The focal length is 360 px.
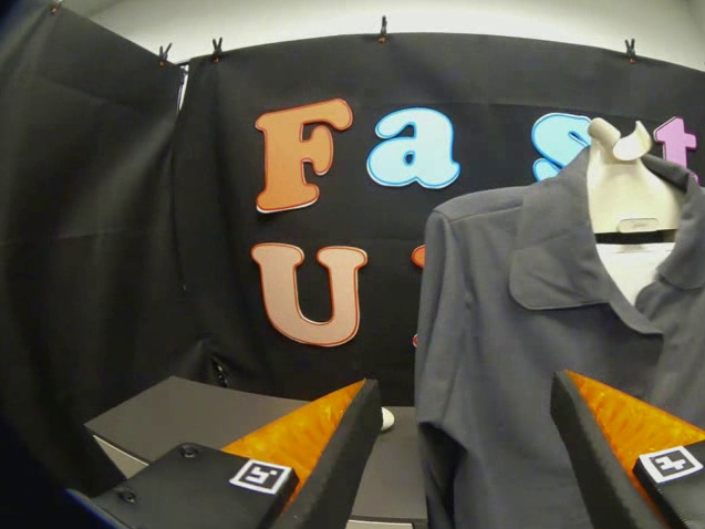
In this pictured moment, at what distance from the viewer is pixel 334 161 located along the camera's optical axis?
0.994 meters

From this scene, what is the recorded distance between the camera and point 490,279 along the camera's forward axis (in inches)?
12.32

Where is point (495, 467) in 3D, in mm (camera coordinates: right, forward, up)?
(125, 298, -254)

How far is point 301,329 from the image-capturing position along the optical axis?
43.07 inches

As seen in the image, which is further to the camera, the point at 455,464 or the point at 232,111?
the point at 232,111

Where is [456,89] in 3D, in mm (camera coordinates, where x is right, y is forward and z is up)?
(276, 897, 591)

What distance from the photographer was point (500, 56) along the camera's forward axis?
851mm

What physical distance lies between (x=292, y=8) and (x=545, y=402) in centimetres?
177.6

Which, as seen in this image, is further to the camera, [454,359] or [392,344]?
[392,344]

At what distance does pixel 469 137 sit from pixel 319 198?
473 mm

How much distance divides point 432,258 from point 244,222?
85.2cm

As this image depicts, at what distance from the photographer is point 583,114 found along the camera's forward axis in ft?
2.624

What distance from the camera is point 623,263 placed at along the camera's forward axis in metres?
0.269

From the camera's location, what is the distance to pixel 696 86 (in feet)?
2.116

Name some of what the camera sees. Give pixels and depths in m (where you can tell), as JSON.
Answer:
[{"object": "grey cabinet", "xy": [188, 421]}, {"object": "small square black-and-white marker tag", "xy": [261, 475]}, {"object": "pale mannequin", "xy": [626, 195], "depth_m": 0.276}, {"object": "grey shirt", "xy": [586, 355], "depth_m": 0.274}, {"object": "flat black mounting plate", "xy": [188, 498]}]

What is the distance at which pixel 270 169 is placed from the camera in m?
1.029

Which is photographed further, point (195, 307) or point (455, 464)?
point (195, 307)

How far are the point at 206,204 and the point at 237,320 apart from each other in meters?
0.438
